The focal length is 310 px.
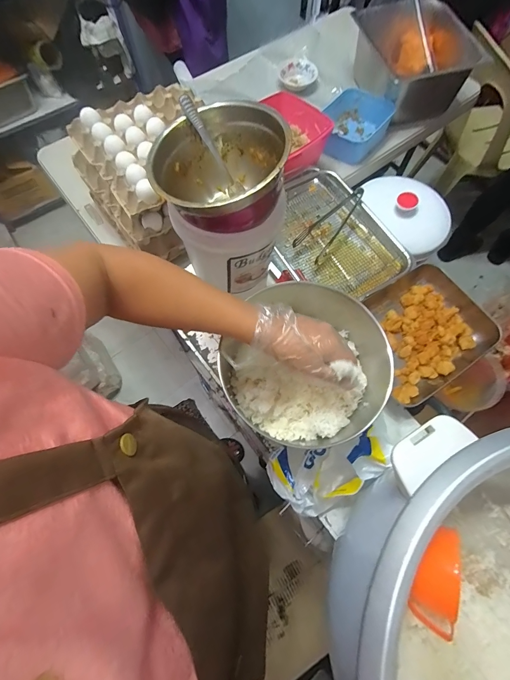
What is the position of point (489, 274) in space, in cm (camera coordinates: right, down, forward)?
(114.2, -32.0, 152.1)

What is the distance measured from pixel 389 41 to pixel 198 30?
0.737m

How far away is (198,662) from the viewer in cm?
21.2

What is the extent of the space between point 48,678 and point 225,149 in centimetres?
52.1

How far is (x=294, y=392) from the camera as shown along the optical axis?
1.476 feet

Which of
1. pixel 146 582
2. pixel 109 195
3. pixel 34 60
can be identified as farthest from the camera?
pixel 34 60

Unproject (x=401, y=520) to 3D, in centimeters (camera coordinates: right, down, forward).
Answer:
(12.3, 15.1, 26.3)

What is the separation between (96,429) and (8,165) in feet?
5.642

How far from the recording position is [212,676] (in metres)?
0.219

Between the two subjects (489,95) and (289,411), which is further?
(489,95)

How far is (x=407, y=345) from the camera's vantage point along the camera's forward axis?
1.892 ft

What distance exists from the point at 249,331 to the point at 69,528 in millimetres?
243

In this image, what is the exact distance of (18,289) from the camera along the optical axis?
0.687ft

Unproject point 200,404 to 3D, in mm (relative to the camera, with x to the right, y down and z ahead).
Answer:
(-231, 272, 1318)

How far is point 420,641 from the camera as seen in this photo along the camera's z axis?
0.337 metres

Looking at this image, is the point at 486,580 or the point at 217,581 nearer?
the point at 217,581

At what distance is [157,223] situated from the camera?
611 millimetres

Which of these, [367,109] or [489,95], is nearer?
[367,109]

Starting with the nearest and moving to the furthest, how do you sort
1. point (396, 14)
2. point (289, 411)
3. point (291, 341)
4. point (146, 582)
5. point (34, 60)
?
point (146, 582), point (291, 341), point (289, 411), point (396, 14), point (34, 60)

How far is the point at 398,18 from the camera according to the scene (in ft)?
2.698

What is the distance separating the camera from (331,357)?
1.224ft

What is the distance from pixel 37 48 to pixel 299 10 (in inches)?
46.29

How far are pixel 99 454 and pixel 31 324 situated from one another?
0.319 feet
